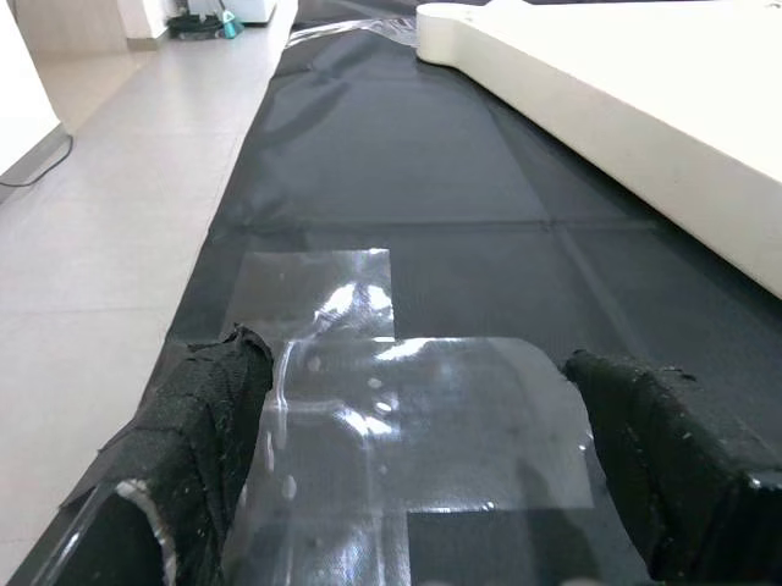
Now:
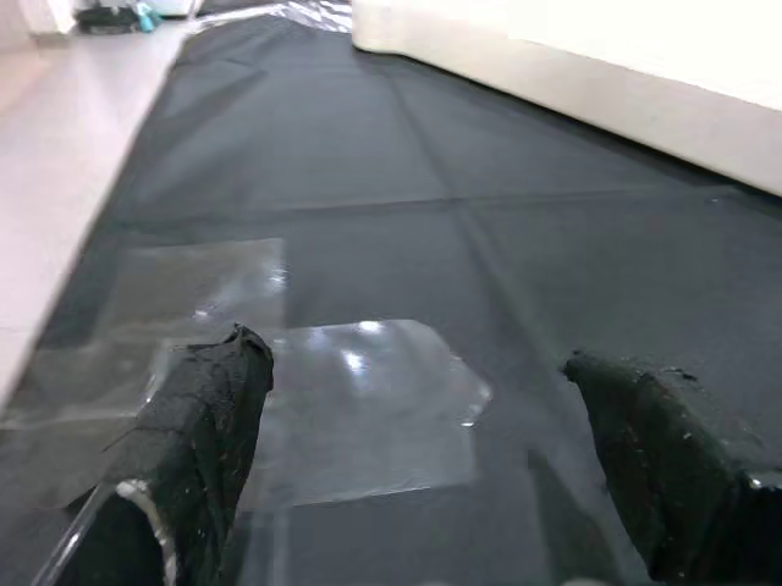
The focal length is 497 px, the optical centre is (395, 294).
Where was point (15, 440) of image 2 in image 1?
hidden
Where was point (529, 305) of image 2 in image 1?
[635, 334]
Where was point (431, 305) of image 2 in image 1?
[537, 326]
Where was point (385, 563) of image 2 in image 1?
out of view
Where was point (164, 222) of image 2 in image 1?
[276, 228]
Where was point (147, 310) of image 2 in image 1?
[267, 311]
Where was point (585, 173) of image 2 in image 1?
hidden
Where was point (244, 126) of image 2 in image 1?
[345, 138]
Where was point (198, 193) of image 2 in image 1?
[306, 202]
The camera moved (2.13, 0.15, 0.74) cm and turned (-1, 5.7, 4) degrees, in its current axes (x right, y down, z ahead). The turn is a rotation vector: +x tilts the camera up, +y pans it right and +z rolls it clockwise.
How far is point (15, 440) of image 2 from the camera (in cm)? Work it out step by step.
Match in image 1: hidden, so can't triangulate
Depth: about 13.1 cm
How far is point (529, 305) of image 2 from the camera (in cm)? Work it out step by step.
Match in image 1: (635, 334)
Lens distortion: small
Without the rotation = (635, 334) rotated by (1, -5.7, -4) degrees = (578, 309)
Shift in x = 578 - 529 = 49 px
Pixels from centre = 578 - 395 = 183 px
Depth = (focal length * move right - pixels from centre * move ahead) / shift = (497 * 2.13 - 183 * 0.74) / 49 = (1058.61 - 135.42) / 49 = 923.19 / 49 = 18.8 cm
